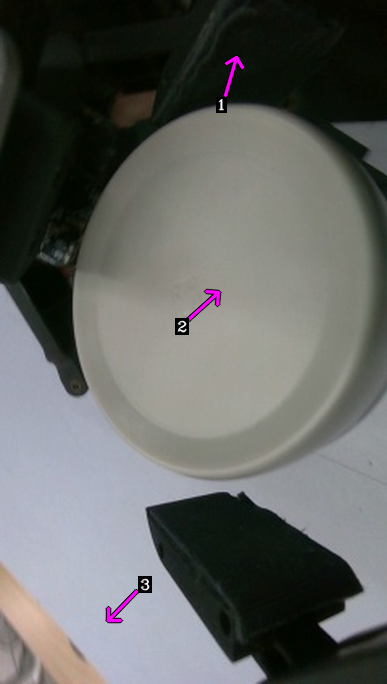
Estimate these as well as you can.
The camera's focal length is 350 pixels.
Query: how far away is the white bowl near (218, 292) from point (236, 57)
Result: As the crow flies, point (236, 57) to the white bowl near (218, 292) is 4.7 cm.
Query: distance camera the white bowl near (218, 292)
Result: From where the picture was taken, the white bowl near (218, 292) is about 7.5 cm away.
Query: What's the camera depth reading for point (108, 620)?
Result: Point (108, 620) sits 32.7 cm from the camera.
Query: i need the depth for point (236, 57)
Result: In this image, the depth of point (236, 57) is roughly 6.9 cm.
